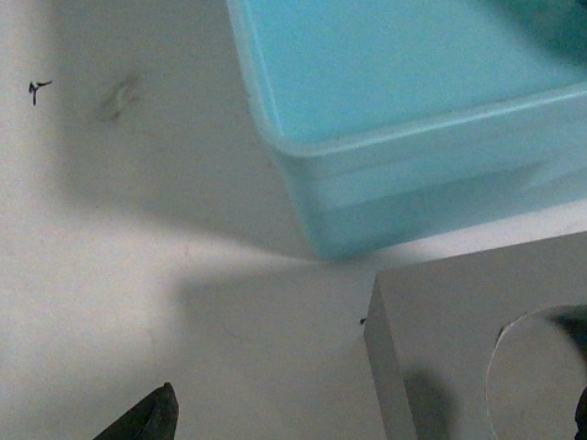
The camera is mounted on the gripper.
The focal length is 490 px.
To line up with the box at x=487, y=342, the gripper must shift right.
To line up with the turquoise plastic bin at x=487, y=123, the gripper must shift right.
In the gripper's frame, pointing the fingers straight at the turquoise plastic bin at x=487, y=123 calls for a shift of 0.03 m to the right and 0.04 m up.
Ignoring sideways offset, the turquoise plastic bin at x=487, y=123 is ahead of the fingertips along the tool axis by 0.05 m.
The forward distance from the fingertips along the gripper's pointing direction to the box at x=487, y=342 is 0.03 m.
